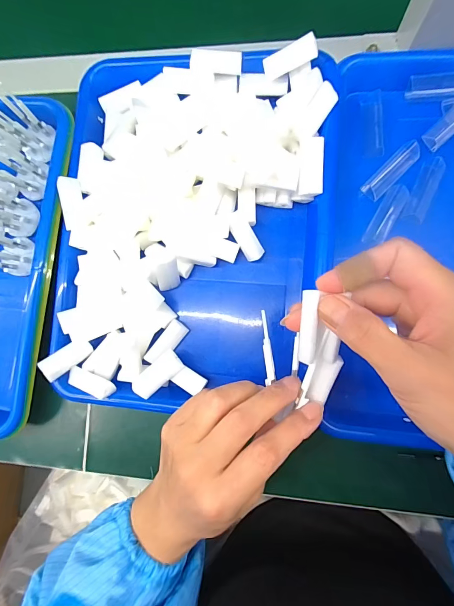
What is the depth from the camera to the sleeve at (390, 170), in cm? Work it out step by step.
Edges: (418, 143), (366, 195)
Real size across the line of sight ≈ 6.6 cm
Size in pixels = √((418 − 366)² + (195 − 143)²) = 74 px
Focal length ≈ 320 px
Distance from the camera = focal length × real size ÷ size in pixels = 320 × 6.6 ÷ 74 = 28.5 cm
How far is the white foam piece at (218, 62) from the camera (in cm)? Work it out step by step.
Edges: (189, 60), (241, 64)
Real size across the line of sight ≈ 4.7 cm
Size in pixels = √((241 − 189)² + (64 − 60)²) = 52 px
Distance from the camera = focal length × real size ÷ size in pixels = 320 × 4.7 ÷ 52 = 28.9 cm
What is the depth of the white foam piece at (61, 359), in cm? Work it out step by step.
Edges: (42, 374), (90, 343)
Real size across the line of sight ≈ 5.3 cm
Size in pixels = √((90 − 42)² + (374 − 343)²) = 57 px
Distance from the camera = focal length × real size ÷ size in pixels = 320 × 5.3 ÷ 57 = 29.8 cm
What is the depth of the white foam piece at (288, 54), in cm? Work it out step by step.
Edges: (264, 73), (317, 43)
Real size across the line of sight ≈ 5.3 cm
Size in pixels = √((317 − 264)² + (73 − 43)²) = 61 px
Distance from the camera = focal length × real size ÷ size in pixels = 320 × 5.3 ÷ 61 = 27.8 cm
